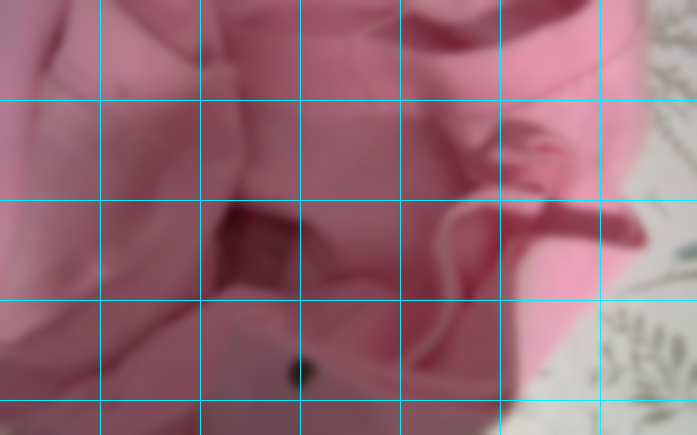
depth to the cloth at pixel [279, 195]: 16.0 cm
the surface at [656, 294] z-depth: 17.3 cm
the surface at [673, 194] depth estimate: 17.3 cm
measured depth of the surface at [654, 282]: 17.3 cm
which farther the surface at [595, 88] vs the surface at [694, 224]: the surface at [694, 224]
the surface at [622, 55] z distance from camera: 14.0 cm
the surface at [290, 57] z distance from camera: 16.7 cm
